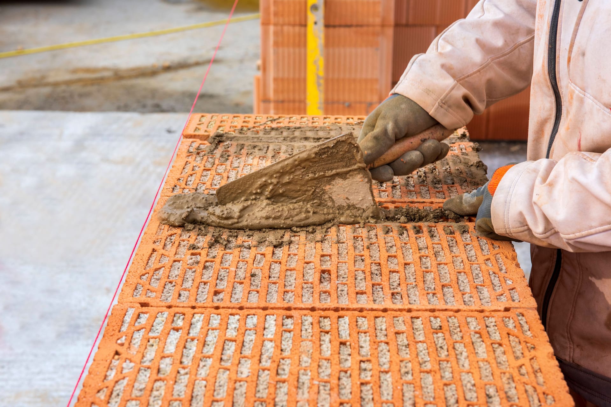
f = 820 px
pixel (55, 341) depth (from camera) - 121.4 centimeters
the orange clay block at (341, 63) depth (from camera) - 154.7 centimeters
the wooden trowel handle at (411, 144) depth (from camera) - 90.7 centimeters
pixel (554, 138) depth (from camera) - 81.3 centimeters
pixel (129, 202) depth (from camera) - 160.5 centimeters
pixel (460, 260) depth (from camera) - 79.9 centimeters
